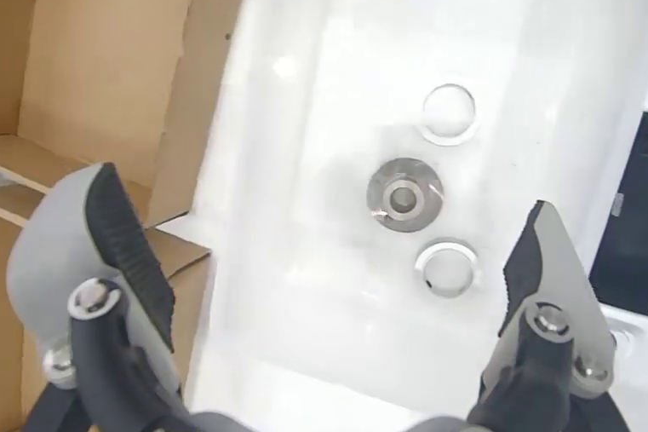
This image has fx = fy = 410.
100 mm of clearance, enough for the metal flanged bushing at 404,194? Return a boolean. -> true
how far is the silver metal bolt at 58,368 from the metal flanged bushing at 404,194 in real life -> 239 mm
